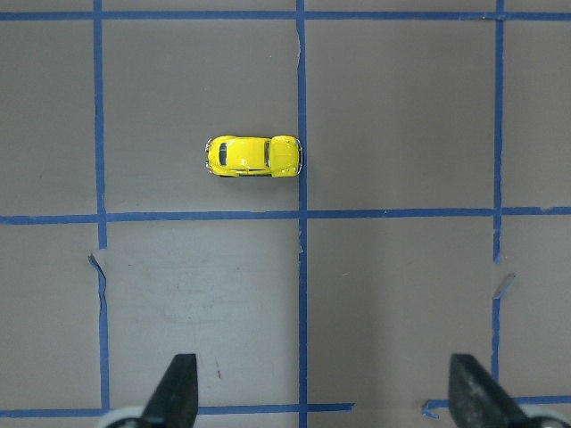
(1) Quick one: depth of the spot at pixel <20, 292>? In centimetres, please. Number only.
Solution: 49.5
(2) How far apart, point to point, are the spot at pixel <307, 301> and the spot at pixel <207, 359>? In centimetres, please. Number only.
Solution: 14.1
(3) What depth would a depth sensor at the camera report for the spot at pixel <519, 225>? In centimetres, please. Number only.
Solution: 51.4
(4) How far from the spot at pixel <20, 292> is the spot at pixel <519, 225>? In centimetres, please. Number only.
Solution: 61.5
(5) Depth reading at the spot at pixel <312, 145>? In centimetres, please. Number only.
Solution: 50.3
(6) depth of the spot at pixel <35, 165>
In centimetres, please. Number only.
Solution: 49.1
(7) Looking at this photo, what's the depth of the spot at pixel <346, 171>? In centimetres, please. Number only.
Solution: 50.5
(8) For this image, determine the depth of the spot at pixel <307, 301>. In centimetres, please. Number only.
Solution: 50.8
